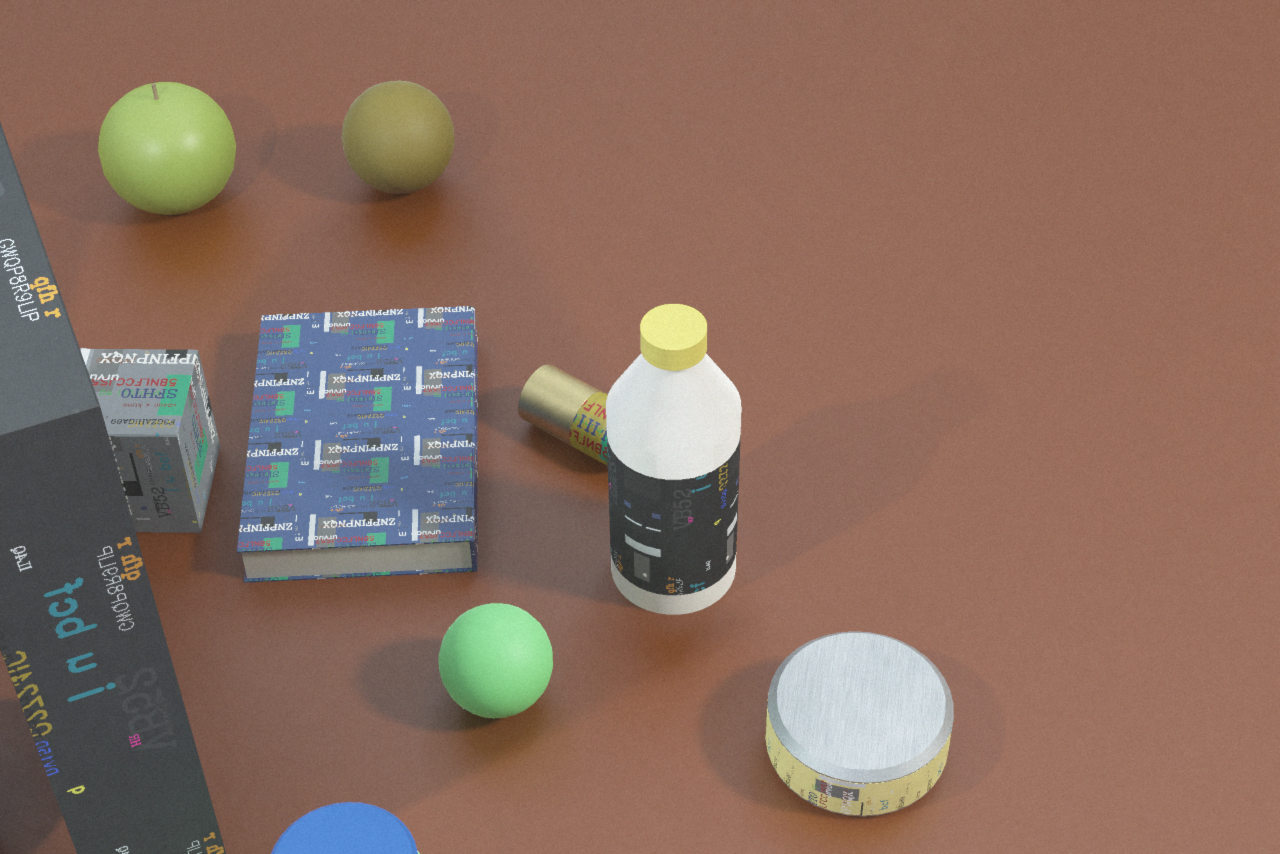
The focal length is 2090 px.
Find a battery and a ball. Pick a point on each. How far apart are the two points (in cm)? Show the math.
Battery: pixel (566, 410), depth ≈ 109.2 cm
Ball: pixel (495, 660), depth ≈ 95.6 cm
Gap in the image plane ≈ 11.9 cm
Depth gap = 109.2 - 95.6 = 13.6 cm
Straight-line distance = √(gap in the image plane² + depth gap²) = √(11.9² + 13.6²) = 18.1 cm
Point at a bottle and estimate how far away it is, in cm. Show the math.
Pixel: (673, 468)
Opposite edges: (607, 459), (739, 459)
Apparent span = 739 - 607 = 132 px
Physical span ≈ 6.2 cm
Depth = focal length × physical span / apparent span = 2090 × 6.2 / 132 = 98.2 cm
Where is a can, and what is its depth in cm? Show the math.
Pixel: (859, 723)
Opposite edges: (767, 716), (951, 731)
Apparent span = √((951 - 767)² + (731 - 716)²) = 185 px
Physical span ≈ 8.3 cm
Depth = focal length × physical span / apparent span = 2090 × 8.3 / 185 = 93.8 cm
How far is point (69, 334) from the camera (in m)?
0.726
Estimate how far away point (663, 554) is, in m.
1.002
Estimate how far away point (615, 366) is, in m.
1.156
